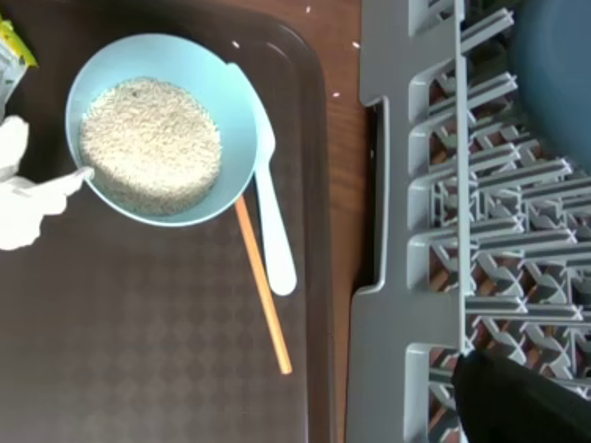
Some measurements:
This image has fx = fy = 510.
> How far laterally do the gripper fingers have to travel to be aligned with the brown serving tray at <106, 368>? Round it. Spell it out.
Left: seven centimetres
